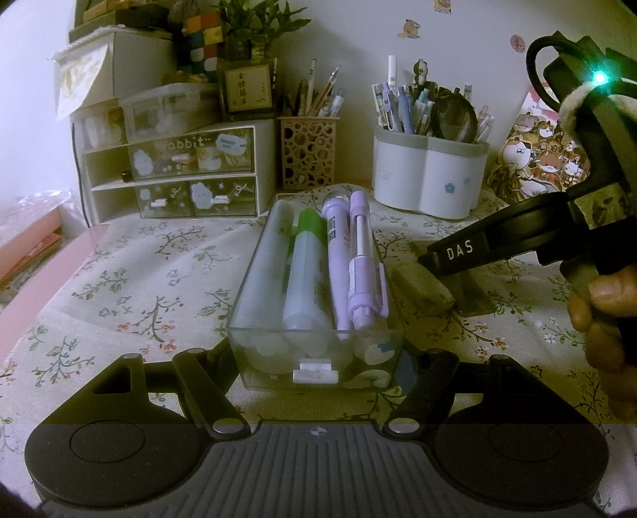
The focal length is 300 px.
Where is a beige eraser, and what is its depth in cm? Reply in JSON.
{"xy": [430, 295], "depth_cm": 18.7}
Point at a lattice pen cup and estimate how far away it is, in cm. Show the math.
Location: (308, 139)
Edge pixels: (281, 153), (335, 153)
Apparent size = 335 - 281 = 54 px
Physical size ≈ 6.8 cm
Depth = focal length * physical size / apparent size = 300 * 6.8 / 54 = 37.8 cm
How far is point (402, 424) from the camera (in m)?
0.060
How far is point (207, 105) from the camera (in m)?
0.284
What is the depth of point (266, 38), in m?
0.278
